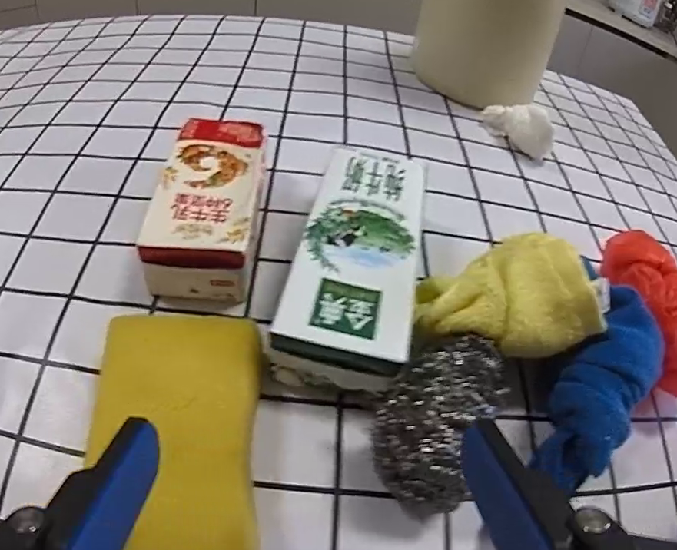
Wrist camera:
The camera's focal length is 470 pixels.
**Need the farther of the spot at pixel (263, 110) and the orange plastic bag at (665, 315) from the camera. Format: JSON**
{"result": "spot at pixel (263, 110)"}

**How far into the scene is the green-and-white carton at (357, 261), counting from the camera in inches? Format: JSON**
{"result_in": 8.0}

**In this picture, how far from the camera is the red-and-white carton at (207, 211) in inches? Format: JSON**
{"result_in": 8.5}

**How much farther from the viewer is the yellow cloth at (519, 292) than the steel scourer at (434, 415) in inches? Format: JSON**
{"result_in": 1.1}

**Is the blue cloth at (603, 392) more distant from the camera than 20 in? Format: JSON**
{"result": false}

**Find the distance between the crumpled tissue at (519, 130) and the camera. Give it in inches. Format: JSON**
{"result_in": 13.7}

**Could you estimate how far the yellow sponge at (180, 438) is from the camera in inches? Format: JSON**
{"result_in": 6.0}

**What's the length of the vector from the red-and-white carton at (207, 211) to the orange plastic bag at (665, 315) in inches? Format: JSON**
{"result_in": 9.4}

